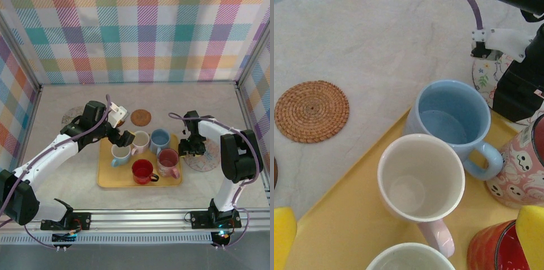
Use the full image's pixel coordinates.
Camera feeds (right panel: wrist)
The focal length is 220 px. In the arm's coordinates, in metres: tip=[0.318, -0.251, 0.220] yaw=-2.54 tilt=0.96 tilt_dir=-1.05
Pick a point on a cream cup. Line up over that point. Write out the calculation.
Cream cup: at (421, 179)
Going straight down, the gripper lands at: (387, 242)
Error right in the image ≈ 0.041 m
Error up in the image ≈ 0.074 m
Image right, in the arm's axes = (cos(yaw), sin(yaw)) = (cos(-2.54), sin(-2.54)) = (-0.824, -0.566)
Image up, in the arm's axes = (-sin(yaw), cos(yaw)) = (0.566, -0.824)
Move = error right × image right + error up × image up = 0.041 × (-0.824, -0.566) + 0.074 × (0.566, -0.824) = (0.008, -0.084) m
Target = tip + move = (0.318, -0.251) + (0.008, -0.084) = (0.326, -0.335) m
Distance to move = √(0.008² + (-0.084)²) = 0.084 m
Lined up to begin with (within 0.02 m)? 0.084 ≥ 0.02, so no
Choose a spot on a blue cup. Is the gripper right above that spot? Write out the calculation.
Blue cup: at (452, 115)
Going straight down, the gripper lands at: (387, 242)
Error right in the image ≈ 0.092 m
Error up in the image ≈ 0.173 m
Image right, in the arm's axes = (cos(yaw), sin(yaw)) = (cos(-2.54), sin(-2.54)) = (-0.824, -0.566)
Image up, in the arm's axes = (-sin(yaw), cos(yaw)) = (0.566, -0.824)
Move = error right × image right + error up × image up = 0.092 × (-0.824, -0.566) + 0.173 × (0.566, -0.824) = (0.022, -0.195) m
Target = tip + move = (0.318, -0.251) + (0.022, -0.195) = (0.340, -0.446) m
Distance to move = √(0.022² + (-0.195)²) = 0.196 m
Lined up (within 0.02 m)? 0.196 ≥ 0.02, so no
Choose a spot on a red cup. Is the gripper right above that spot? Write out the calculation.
Red cup: at (491, 250)
Going straight down, the gripper lands at: (387, 242)
Error right in the image ≈ 0.094 m
Error up in the image ≈ -0.010 m
Image right, in the arm's axes = (cos(yaw), sin(yaw)) = (cos(-2.54), sin(-2.54)) = (-0.824, -0.566)
Image up, in the arm's axes = (-sin(yaw), cos(yaw)) = (0.566, -0.824)
Move = error right × image right + error up × image up = 0.094 × (-0.824, -0.566) + (-0.010) × (0.566, -0.824) = (-0.083, -0.045) m
Target = tip + move = (0.318, -0.251) + (-0.083, -0.045) = (0.235, -0.296) m
Distance to move = √((-0.083)² + (-0.045)²) = 0.094 m
Lined up (within 0.02 m)? 0.094 ≥ 0.02, so no
